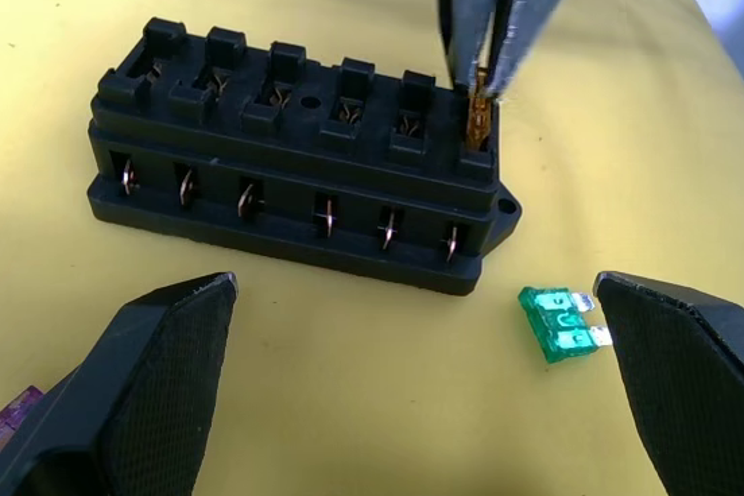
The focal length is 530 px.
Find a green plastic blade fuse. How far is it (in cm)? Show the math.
Pixel: (553, 309)
Endpoints: (551, 289), (581, 355)
Span in the image = sqrt((581 - 551)^2 + (355 - 289)^2) = 72 px
True span ≈ 1.6 cm
Distance = focal length * true span / span in the image = 530 * 1.6 / 72 = 11.8 cm
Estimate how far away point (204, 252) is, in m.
0.12
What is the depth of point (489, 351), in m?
0.12
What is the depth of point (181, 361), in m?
0.08
